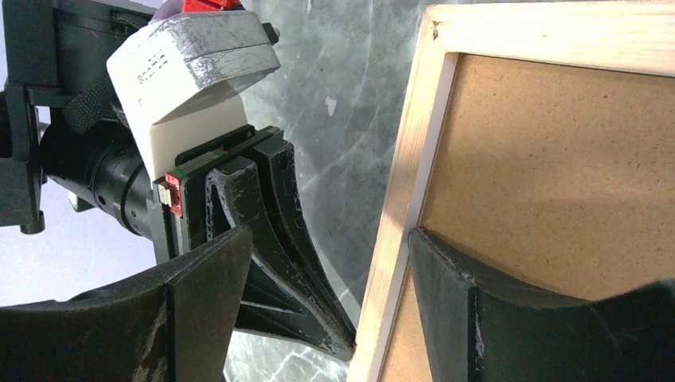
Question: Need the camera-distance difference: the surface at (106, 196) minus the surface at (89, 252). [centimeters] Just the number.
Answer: -34.2

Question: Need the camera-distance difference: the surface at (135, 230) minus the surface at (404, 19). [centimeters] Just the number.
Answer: 2.6

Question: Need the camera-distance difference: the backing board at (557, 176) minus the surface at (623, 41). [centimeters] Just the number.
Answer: 2.4

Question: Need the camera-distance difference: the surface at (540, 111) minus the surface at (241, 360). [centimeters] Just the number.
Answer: -31.4

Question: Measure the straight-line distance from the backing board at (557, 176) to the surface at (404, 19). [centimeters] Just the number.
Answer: 9.8

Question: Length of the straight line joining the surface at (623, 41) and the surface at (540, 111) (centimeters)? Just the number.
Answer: 2.8

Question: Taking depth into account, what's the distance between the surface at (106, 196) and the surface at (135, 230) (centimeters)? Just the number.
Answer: 2.3

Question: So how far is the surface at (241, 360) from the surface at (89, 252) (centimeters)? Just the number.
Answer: 30.3

